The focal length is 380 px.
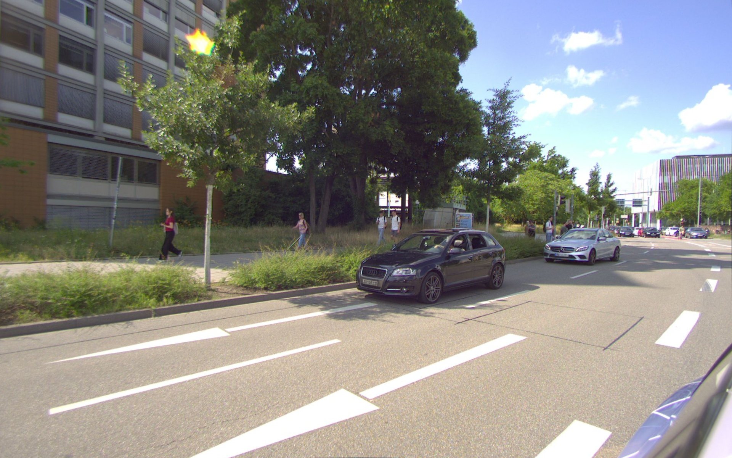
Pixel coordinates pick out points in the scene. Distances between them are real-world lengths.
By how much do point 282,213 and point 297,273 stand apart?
73.8 feet

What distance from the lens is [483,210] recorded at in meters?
57.0

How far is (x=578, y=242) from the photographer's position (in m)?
15.0

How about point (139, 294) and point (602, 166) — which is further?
point (602, 166)

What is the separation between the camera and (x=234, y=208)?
26688 mm

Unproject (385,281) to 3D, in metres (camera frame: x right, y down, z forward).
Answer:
(0.47, 1.03, 7.18)

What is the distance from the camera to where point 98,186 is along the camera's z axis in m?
20.2

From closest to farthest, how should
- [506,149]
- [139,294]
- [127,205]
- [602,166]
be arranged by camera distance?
[139,294]
[506,149]
[127,205]
[602,166]

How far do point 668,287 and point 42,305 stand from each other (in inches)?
506

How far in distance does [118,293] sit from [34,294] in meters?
1.09

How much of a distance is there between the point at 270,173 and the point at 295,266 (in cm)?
2420

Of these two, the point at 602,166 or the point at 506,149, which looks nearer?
the point at 506,149

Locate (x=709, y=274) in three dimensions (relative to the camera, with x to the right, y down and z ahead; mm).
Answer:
(10866, 1495, 11803)

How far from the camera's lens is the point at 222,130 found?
7257mm

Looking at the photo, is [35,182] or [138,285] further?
[35,182]

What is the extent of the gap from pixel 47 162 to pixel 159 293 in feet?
54.1

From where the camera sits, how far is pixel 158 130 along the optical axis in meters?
6.38

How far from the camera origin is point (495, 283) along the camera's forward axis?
905 centimetres

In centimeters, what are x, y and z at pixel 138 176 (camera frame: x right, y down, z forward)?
(-1409, -293, 2400)

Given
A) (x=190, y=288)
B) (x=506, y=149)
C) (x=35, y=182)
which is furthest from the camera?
(x=35, y=182)

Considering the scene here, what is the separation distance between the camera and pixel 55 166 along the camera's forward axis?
1840 centimetres

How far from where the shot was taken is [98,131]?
31550 mm

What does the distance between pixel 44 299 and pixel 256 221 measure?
2190cm
